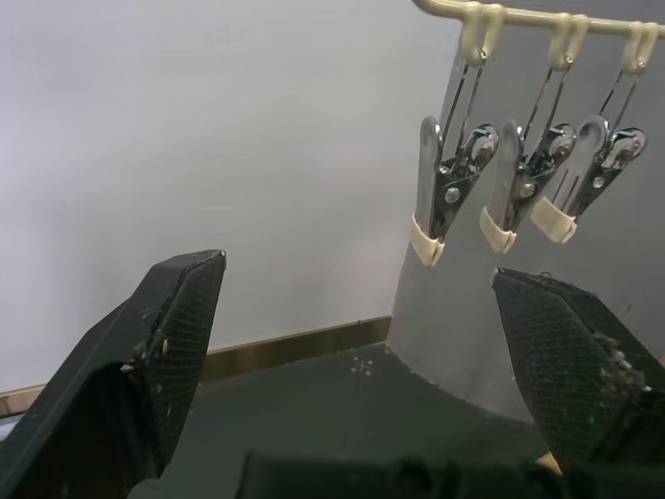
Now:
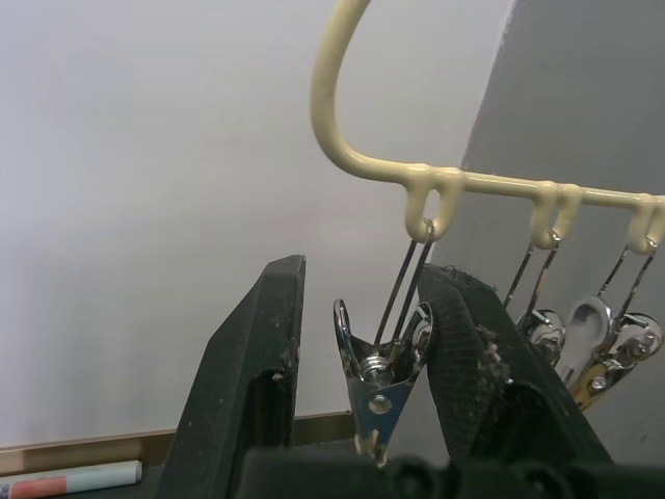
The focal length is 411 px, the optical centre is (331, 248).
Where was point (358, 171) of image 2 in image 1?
moved
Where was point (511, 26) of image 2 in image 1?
out of view
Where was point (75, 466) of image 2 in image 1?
hidden
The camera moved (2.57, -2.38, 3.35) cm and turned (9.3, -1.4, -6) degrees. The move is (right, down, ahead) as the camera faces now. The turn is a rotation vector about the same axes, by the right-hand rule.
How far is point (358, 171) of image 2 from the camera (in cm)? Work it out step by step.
Same point in image 1: it moved, so can't triangulate
Depth by eye ≈ 10.3 cm
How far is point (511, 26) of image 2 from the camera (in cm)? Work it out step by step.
Same point in image 1: out of view, so can't triangulate
Depth by eye ≈ 79.6 cm
